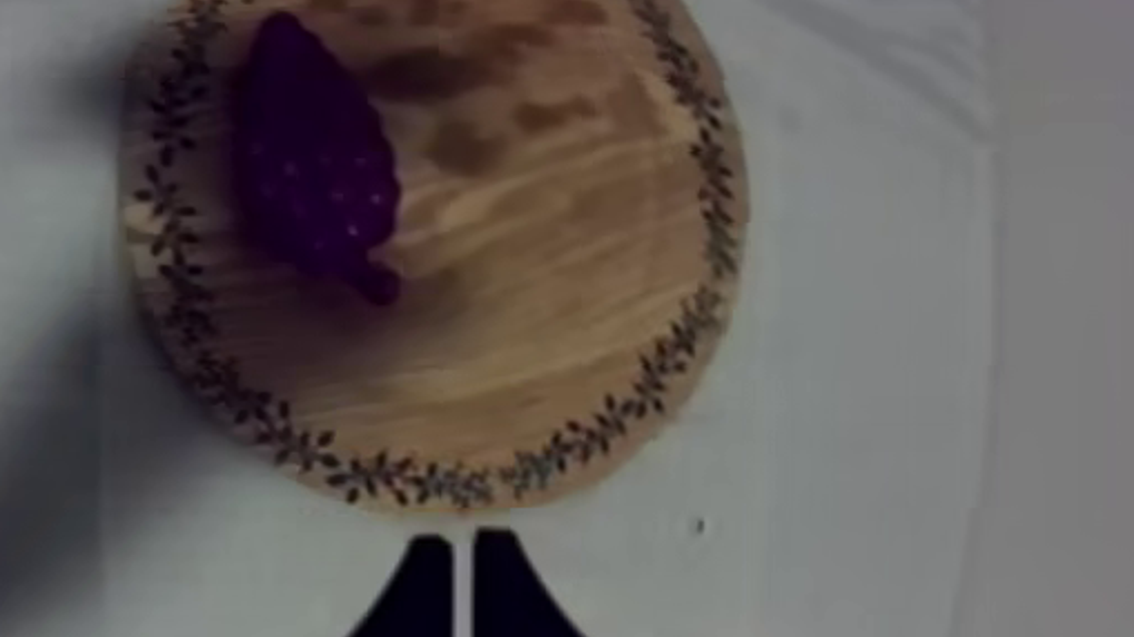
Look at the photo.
narrower than 0.14 metres, the grapes @ (x=310, y=148)?
Yes.

Which would the camera see as farther away: the board @ (x=573, y=228) or the grapes @ (x=310, y=148)? Tell me briefly.
The board is deeper.

Find the distance between the grapes @ (x=310, y=148) and the board @ (x=573, y=228). Tell me briefly.
Close to 0.140 metres.

